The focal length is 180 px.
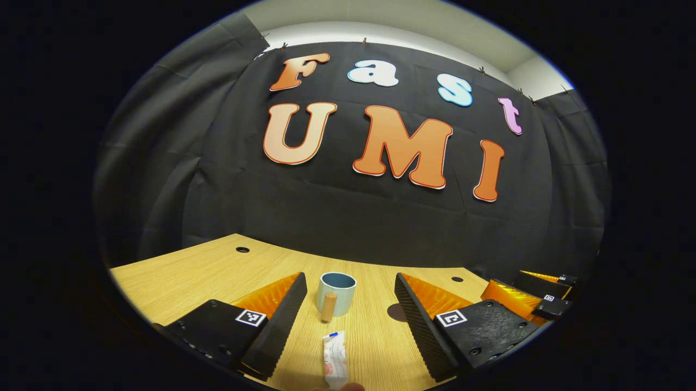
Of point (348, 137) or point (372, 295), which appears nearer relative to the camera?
point (372, 295)

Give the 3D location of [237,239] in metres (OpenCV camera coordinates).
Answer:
(-0.493, 0.202, 0.643)

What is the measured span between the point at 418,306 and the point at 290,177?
66.7cm

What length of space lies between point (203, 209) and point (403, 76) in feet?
3.854

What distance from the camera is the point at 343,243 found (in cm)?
66.9

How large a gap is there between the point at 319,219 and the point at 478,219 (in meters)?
0.687

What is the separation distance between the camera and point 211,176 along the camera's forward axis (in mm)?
613

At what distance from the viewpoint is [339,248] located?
0.673 meters

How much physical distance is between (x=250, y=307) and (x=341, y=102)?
75.9 centimetres

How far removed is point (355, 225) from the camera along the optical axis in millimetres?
658

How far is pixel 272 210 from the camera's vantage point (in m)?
0.682

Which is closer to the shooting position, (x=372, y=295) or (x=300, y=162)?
(x=372, y=295)

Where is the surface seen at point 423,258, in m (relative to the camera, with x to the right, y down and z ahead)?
(0.320, 0.283, 0.653)

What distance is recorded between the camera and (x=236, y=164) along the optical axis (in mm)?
664

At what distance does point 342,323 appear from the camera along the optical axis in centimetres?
28.4

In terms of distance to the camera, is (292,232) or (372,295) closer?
(372,295)

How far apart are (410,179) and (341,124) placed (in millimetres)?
359

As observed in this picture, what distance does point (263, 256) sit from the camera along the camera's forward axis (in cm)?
56.0

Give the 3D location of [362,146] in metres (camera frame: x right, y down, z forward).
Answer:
(0.056, -0.228, 0.623)

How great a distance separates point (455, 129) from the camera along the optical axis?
586 millimetres

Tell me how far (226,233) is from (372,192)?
709 millimetres
